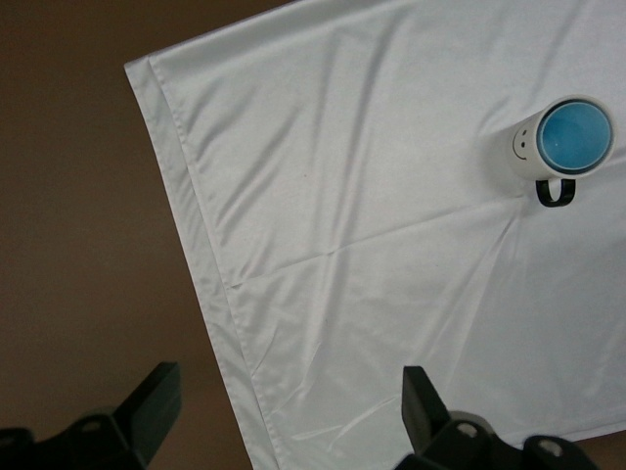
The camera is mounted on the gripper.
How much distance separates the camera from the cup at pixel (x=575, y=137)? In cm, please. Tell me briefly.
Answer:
The depth is 46.7cm.
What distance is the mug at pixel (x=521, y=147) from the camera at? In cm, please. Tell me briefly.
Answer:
That's 46.6cm.
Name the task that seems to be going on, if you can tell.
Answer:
Unclear; possibly handling the cloth or mug.
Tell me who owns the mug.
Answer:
Can't tell from the photo.
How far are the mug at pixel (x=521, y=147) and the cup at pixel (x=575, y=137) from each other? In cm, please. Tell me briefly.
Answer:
Estimated: 6.9cm.
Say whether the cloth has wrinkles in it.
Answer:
Yes, it does.
